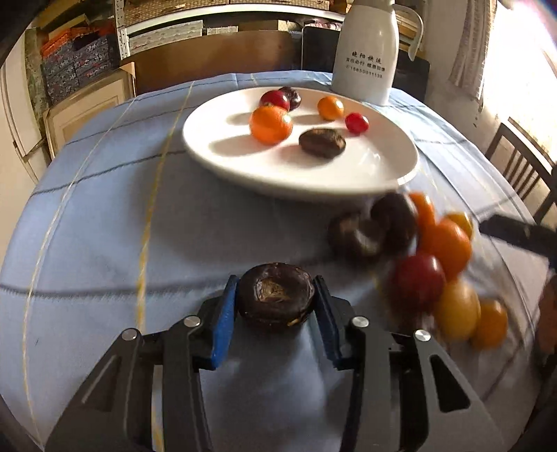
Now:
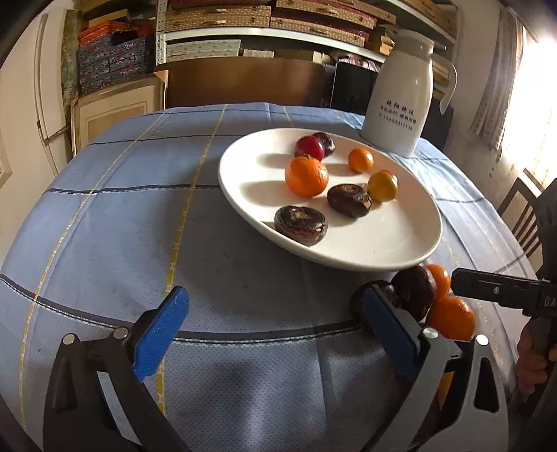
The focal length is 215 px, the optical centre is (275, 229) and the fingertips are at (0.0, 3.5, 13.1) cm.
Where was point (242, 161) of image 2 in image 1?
[209, 123]
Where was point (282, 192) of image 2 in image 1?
[250, 144]
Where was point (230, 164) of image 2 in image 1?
[195, 126]
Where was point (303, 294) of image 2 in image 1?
[275, 232]
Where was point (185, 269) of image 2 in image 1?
[159, 227]
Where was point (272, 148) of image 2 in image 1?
[238, 108]
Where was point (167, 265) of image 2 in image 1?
[143, 228]
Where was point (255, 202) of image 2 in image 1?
[223, 155]
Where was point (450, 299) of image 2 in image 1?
[438, 226]
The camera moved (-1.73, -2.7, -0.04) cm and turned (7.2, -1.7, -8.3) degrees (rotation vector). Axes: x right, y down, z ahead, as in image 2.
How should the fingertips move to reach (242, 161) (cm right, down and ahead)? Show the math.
Match in image 1: (209, 123)
Lens distortion: too large to triangulate
Depth: about 23.9 cm
Right of the camera: about -3.8 cm
Down from the camera: about -7.9 cm
Offset = (right, down, depth) - fingertips = (-3.8, -7.9, 23.9) - (0.0, 3.5, 13.1) = (-3.8, -11.4, 10.8) cm
Between the fingers? no
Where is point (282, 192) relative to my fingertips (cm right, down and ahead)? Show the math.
Match in image 1: (250, 144)
Lens distortion: too large to triangulate
Depth: about 22.6 cm
Right of the camera = (x - centre x) * depth / focal length = (282 - 275) * 22.6 / 215 = 0.7 cm
Down from the camera = (y - centre y) * depth / focal length = (192 - 229) * 22.6 / 215 = -3.9 cm
Offset = (right, down, depth) - fingertips = (0.7, -3.9, 22.6) - (0.0, 3.5, 13.1) = (0.7, -7.4, 9.5) cm
Between the fingers? no
